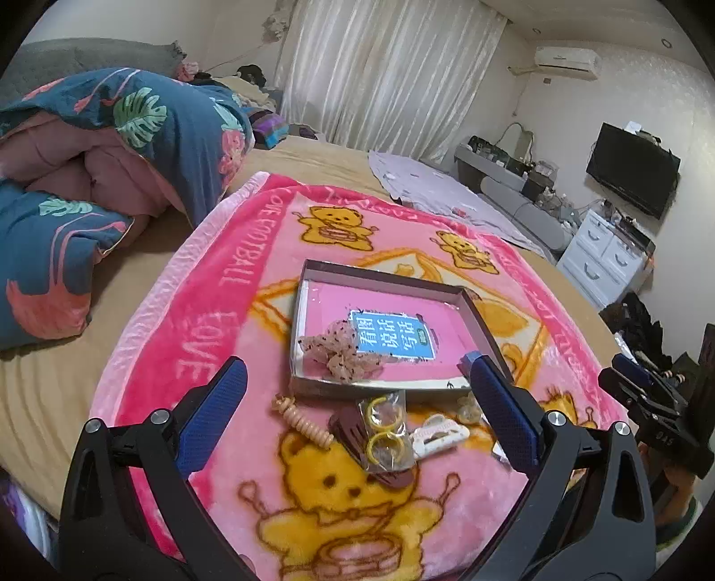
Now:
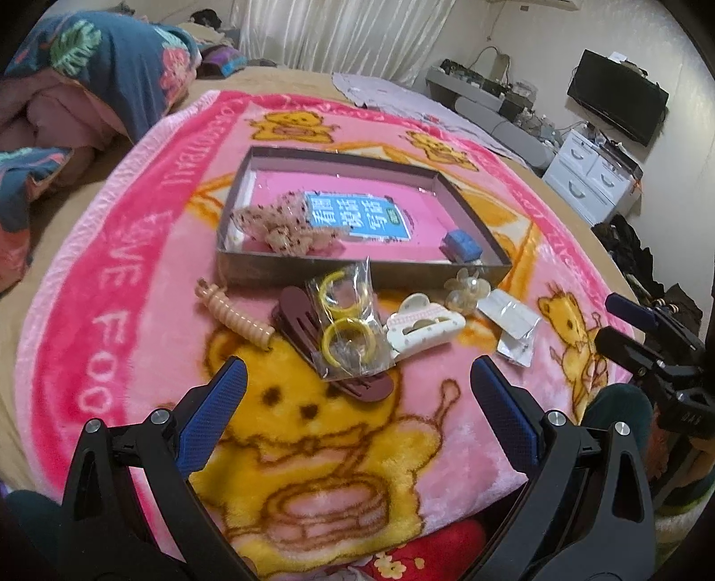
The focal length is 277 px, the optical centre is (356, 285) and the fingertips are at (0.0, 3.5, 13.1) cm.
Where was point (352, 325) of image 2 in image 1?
[389, 437]
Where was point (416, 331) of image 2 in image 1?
[433, 441]
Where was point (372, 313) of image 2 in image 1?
[404, 429]
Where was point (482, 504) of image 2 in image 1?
[469, 560]
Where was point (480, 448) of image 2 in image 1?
[471, 521]
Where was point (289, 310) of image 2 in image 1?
[345, 423]
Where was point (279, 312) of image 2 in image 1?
[336, 423]
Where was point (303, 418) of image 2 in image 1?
[350, 496]
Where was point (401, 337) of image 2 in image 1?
[422, 446]
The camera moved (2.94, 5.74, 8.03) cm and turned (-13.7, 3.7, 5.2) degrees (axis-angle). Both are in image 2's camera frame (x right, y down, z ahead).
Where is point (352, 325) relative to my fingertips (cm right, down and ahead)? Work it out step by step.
Same point in image 1: (389, 437)
Lens distortion: too large to triangulate
Depth by eye ≈ 18.7 cm
Right of the camera = (x - centre x) * depth / focal length = (352 - 356) * 18.7 / 277 = -0.3 cm
Down from the camera = (y - centre y) * depth / focal length = (325 - 285) * 18.7 / 277 = 2.7 cm
From the fingertips = (right, down, depth) - fingertips = (-0.3, 2.7, 18.7) - (0.0, 3.5, 13.1) = (-0.3, -0.8, 5.6) cm
Between the fingers? no
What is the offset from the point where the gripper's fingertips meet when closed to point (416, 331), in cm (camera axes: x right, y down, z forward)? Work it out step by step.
Same point in image 1: (433, 441)
Lens distortion: too large to triangulate
Depth by eye ≈ 19.7 cm
Right of the camera ≈ 4.4 cm
Down from the camera ≈ 3.4 cm
From the fingertips = (right, down, depth) - fingertips = (4.4, 3.4, 19.7) - (0.0, 3.5, 13.1) = (4.4, -0.1, 6.6) cm
Between the fingers? no
